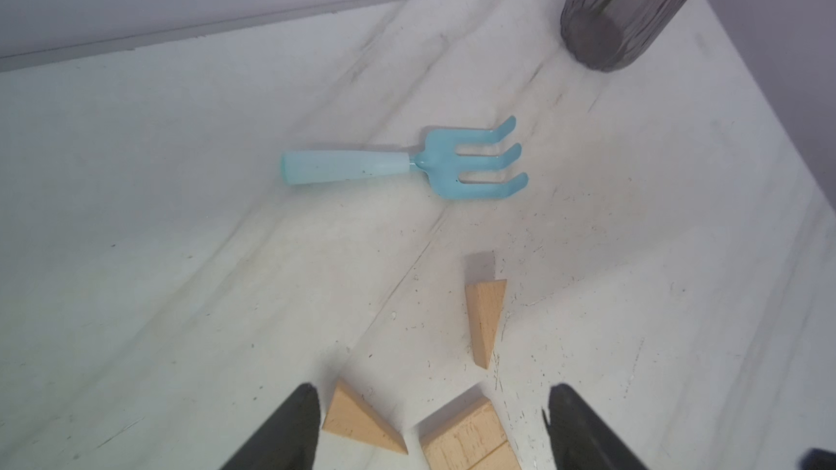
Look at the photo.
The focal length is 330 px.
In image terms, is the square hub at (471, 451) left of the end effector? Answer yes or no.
no

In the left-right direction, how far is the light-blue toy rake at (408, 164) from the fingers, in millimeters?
Probably 26 mm to the left.

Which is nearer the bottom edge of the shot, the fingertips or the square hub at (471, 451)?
The square hub at (471, 451) is nearer the bottom of the shot than the fingertips.

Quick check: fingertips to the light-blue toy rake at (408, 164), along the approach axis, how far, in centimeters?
20.7 cm from the fingertips.

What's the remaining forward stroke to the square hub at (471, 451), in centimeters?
Estimated 7.8 cm.

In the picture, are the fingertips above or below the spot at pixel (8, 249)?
In the picture, the fingertips are below the spot at pixel (8, 249).

